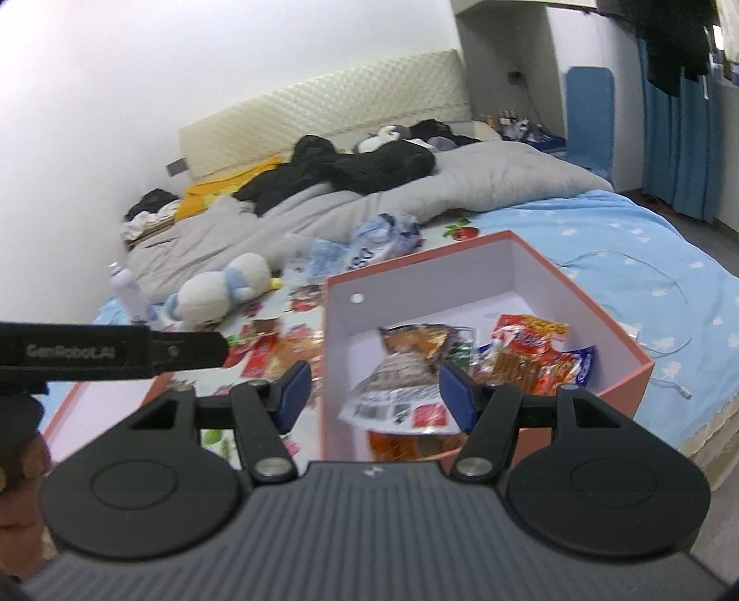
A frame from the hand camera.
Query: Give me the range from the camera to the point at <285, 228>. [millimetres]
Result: 859
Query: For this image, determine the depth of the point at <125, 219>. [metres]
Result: 1.767
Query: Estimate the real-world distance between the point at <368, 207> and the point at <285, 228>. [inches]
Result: 8.8
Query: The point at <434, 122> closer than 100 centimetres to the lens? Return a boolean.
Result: False
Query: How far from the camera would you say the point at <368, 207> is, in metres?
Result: 0.878
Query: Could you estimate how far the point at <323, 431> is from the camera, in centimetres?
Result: 28.6
